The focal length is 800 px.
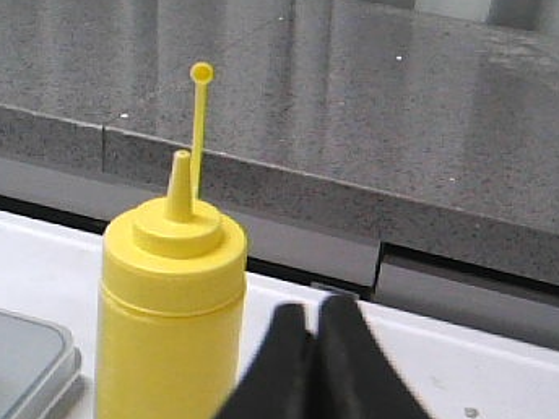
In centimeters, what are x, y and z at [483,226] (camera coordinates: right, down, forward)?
(14.1, 1.2, 55.1)

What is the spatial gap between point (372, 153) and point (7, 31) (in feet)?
1.317

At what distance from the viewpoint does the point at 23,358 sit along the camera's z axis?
0.461 m

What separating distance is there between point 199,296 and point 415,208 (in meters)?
0.264

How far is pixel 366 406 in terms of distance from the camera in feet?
0.279

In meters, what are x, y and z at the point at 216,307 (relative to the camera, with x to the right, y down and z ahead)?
(-0.026, 0.041, 0.339)

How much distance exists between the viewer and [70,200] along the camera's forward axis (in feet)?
2.132

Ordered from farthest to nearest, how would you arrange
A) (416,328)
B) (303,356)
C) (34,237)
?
(34,237), (416,328), (303,356)

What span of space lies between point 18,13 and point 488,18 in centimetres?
62.2

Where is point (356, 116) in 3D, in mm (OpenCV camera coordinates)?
(68, -82, 695)

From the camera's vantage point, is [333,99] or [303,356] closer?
[303,356]

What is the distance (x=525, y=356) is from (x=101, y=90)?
39.8cm

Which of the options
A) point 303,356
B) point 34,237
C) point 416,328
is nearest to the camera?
point 303,356

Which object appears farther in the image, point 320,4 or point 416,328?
point 320,4

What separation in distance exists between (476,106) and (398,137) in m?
0.140

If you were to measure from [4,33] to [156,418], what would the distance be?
0.545 meters

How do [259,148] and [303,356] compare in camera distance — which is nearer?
[303,356]

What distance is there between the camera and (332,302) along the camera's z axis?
115 millimetres

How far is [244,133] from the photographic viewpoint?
24.67 inches

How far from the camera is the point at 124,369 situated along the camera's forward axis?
34.7cm

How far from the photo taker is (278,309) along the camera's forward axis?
11.1 cm

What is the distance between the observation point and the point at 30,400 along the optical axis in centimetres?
43.6

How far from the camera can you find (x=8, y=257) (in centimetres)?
61.0
